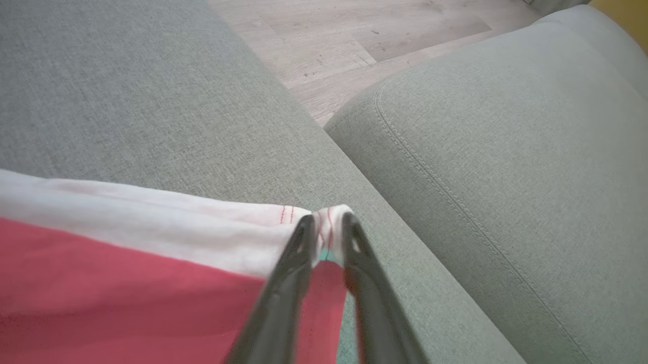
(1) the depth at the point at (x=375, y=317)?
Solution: ~6.1 centimeters.
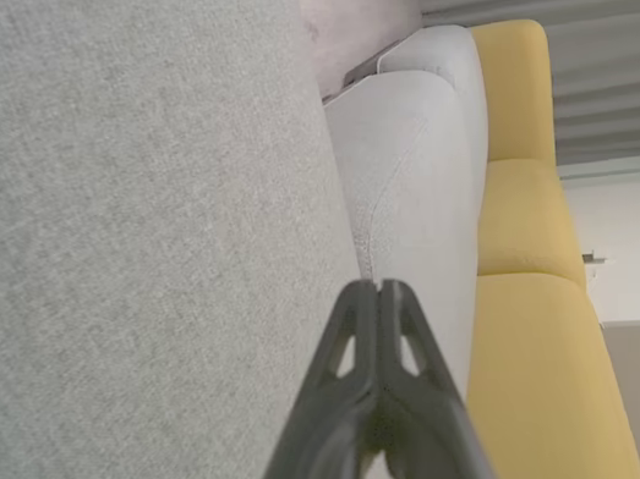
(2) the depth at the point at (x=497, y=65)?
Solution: ~266.5 centimeters.
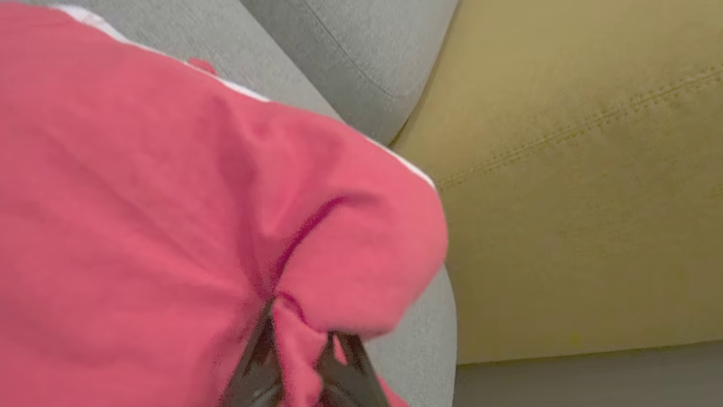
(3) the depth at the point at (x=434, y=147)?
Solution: ~46.4 centimeters.
